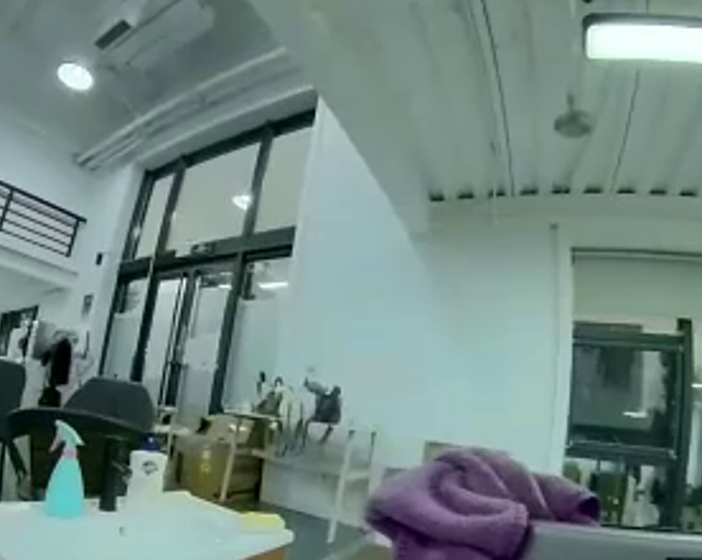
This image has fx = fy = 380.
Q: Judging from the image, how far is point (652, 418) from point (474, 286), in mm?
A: 1686 mm
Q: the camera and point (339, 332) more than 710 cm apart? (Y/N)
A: N
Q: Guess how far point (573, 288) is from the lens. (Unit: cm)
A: 290.2 cm
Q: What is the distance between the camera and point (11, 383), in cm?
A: 142.9 cm
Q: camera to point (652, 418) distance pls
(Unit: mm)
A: 2382 mm
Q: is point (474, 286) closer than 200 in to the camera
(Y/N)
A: Y
